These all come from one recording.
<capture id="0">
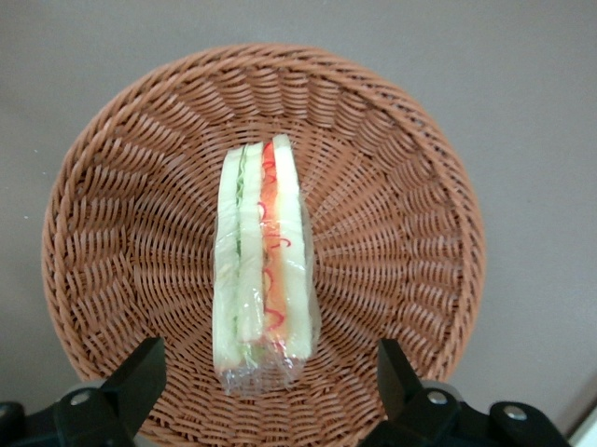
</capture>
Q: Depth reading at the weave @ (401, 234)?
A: The depth is 0.284m.
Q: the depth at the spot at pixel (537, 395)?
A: It's roughly 0.324m from the lens.
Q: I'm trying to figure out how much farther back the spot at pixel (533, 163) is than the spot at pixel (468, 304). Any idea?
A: 0.047m.
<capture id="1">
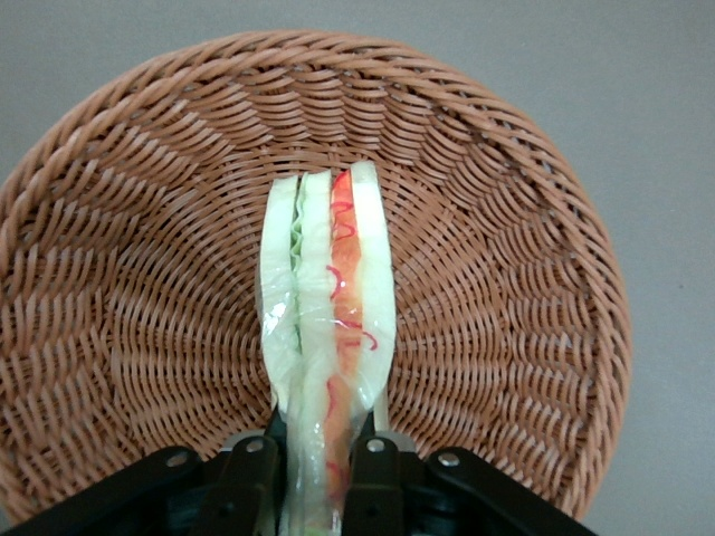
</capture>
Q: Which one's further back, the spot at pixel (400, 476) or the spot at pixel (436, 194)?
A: the spot at pixel (436, 194)
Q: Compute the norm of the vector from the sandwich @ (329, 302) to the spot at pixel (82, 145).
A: Just about 0.122m.
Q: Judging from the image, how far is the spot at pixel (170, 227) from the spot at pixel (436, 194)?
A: I get 0.139m.
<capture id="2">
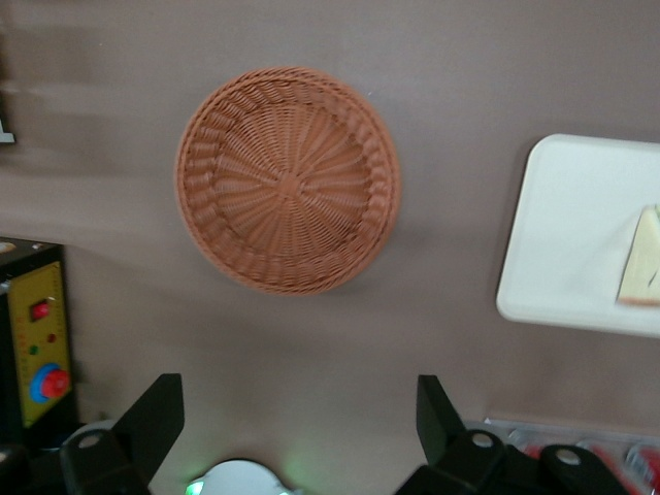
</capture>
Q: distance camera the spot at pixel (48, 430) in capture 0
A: Approximately 0.097m.
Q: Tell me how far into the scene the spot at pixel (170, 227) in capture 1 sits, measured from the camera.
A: Approximately 0.223m.
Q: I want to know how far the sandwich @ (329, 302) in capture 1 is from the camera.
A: 0.148m, roughly.
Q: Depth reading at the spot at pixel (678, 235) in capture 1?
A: Somewhere near 0.251m.
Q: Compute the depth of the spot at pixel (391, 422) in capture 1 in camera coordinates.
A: Maybe 0.241m.
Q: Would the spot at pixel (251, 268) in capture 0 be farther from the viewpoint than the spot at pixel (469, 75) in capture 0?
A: No
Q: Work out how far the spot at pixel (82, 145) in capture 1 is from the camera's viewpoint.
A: The camera is 0.174m from the spot at pixel (82, 145) in capture 1.
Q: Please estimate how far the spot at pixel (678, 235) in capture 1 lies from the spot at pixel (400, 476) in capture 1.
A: Around 0.238m, point to point.
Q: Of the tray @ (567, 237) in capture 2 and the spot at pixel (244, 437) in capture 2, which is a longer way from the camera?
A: The spot at pixel (244, 437) in capture 2 is farther.
